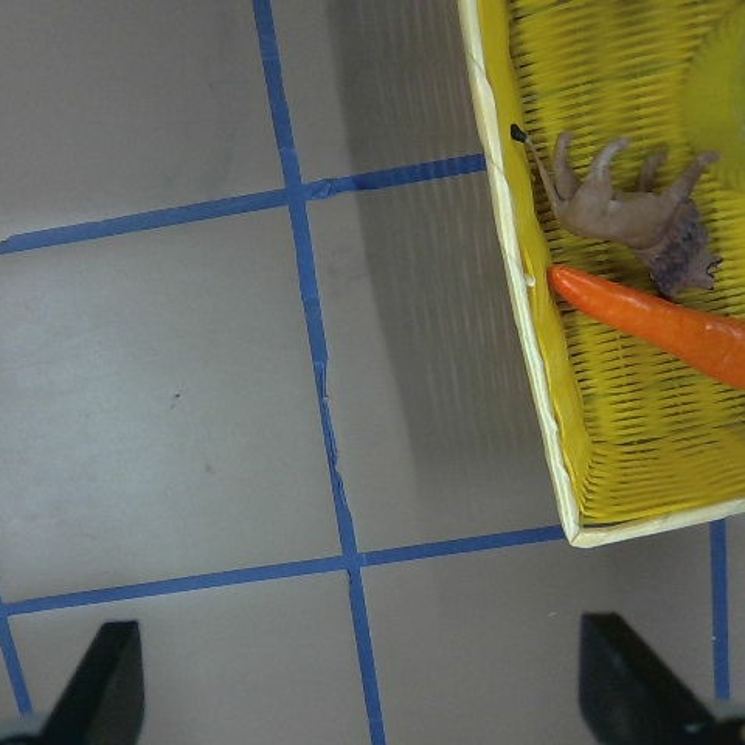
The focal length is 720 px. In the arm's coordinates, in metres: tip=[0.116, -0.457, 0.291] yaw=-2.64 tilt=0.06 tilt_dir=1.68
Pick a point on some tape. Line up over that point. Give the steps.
Tape: at (725, 109)
Spot straight below the gripper: (336, 394)
Gap right in the picture: about 0.198 m
Gap up in the picture: about 0.154 m
Picture right, in the arm's axes = (cos(yaw), sin(yaw)) = (cos(-2.64), sin(-2.64)) = (-0.877, -0.481)
Picture up, in the arm's axes = (-sin(yaw), cos(yaw)) = (0.481, -0.877)
Move = gap right * picture right + gap up * picture up = 0.198 * (-0.877, -0.481) + 0.154 * (0.481, -0.877) = (-0.100, -0.230) m
Goal = tip + move = (0.116, -0.457) + (-0.100, -0.230) = (0.016, -0.687) m
Distance to move = sqrt((-0.100)^2 + (-0.230)^2) = 0.251 m
Lined up before moving (within 0.02 m)? 0.251 >= 0.02, so no
